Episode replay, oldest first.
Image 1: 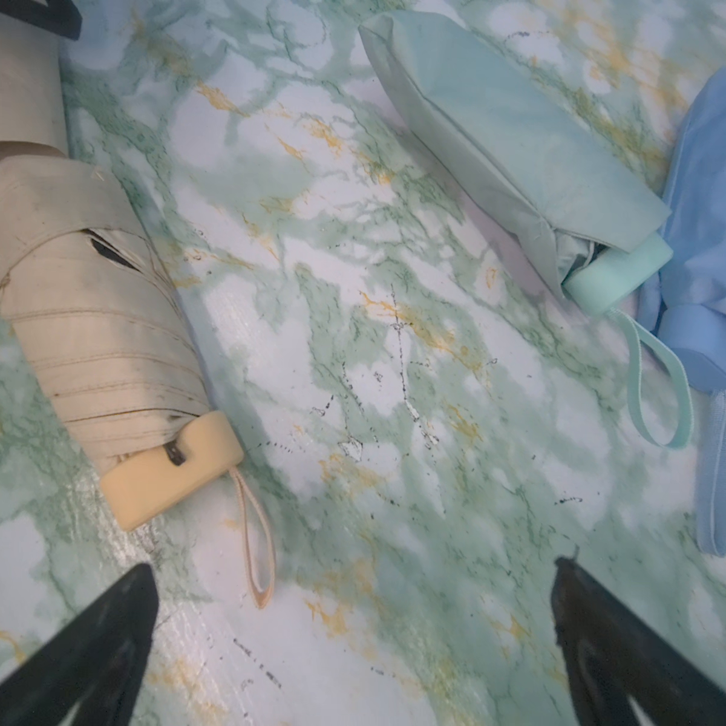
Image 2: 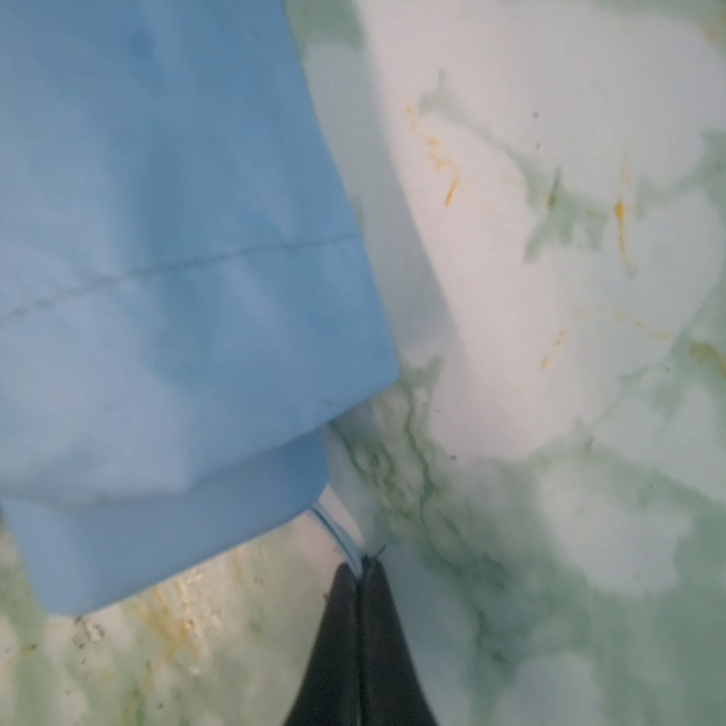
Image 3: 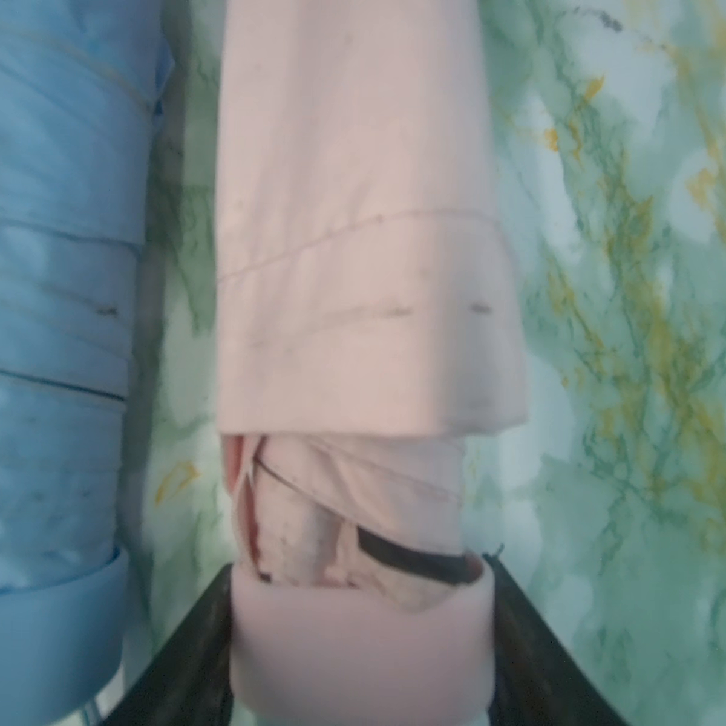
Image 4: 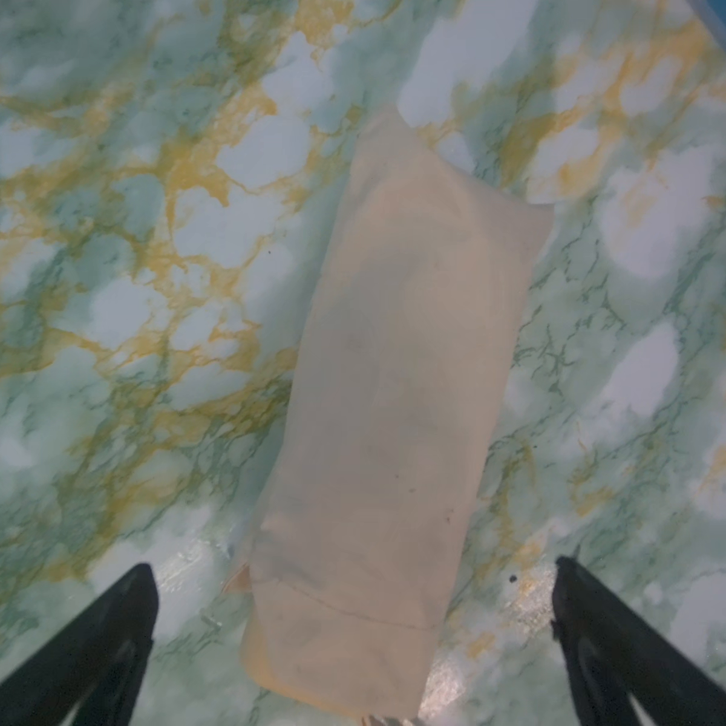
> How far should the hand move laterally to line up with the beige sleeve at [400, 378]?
17 millimetres to the right
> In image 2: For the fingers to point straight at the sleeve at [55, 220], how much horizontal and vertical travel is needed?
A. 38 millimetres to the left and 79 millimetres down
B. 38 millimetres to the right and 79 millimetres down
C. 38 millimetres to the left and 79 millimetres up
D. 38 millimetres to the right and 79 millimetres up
C
